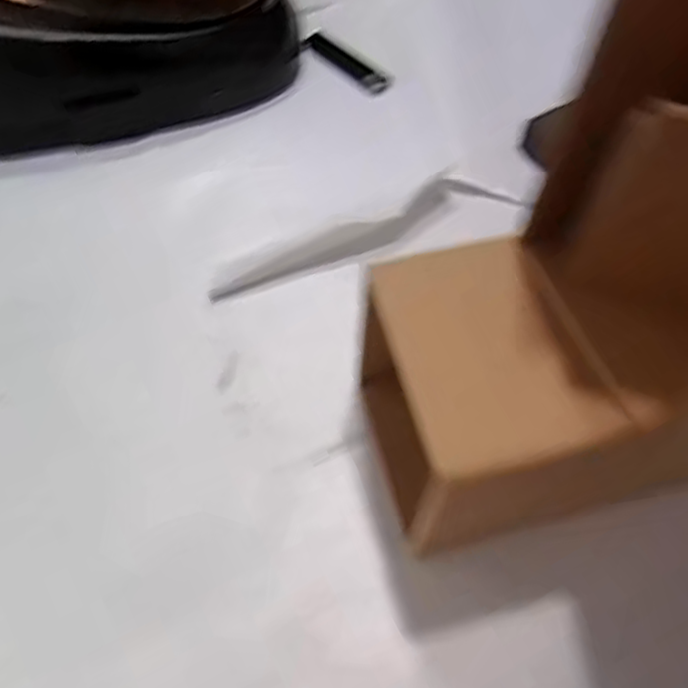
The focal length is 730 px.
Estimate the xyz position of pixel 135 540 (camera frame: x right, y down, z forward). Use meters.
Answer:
(-0.112, 0.106, 0.395)

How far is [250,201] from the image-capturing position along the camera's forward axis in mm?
493

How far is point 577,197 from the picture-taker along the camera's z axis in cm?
29.9

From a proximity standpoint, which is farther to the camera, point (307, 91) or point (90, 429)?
point (307, 91)

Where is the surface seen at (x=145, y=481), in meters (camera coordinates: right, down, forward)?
(-0.111, 0.077, 0.411)

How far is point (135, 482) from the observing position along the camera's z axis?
0.41m

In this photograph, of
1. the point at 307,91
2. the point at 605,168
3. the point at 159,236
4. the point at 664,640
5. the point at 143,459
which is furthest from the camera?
the point at 307,91

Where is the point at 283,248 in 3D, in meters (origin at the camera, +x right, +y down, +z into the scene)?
(-0.039, -0.061, 0.469)

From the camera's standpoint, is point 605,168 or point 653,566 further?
point 653,566

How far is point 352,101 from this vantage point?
55.4 centimetres

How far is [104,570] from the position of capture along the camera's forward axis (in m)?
0.39

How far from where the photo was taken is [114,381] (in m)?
0.44

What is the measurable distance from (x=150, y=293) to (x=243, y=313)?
0.200 ft

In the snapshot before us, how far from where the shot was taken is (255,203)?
0.49 metres

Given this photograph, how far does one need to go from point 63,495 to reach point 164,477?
5.6 centimetres

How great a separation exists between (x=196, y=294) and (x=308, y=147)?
0.14 meters

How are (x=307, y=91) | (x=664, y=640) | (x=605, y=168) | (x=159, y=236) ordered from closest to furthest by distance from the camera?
1. (x=605, y=168)
2. (x=664, y=640)
3. (x=159, y=236)
4. (x=307, y=91)

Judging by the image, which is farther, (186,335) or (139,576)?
(186,335)

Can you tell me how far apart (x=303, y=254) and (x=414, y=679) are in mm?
256

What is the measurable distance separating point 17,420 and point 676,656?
381 mm

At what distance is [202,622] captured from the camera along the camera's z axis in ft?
1.23

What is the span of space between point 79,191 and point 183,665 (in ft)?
1.00

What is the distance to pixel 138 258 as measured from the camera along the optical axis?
1.548ft
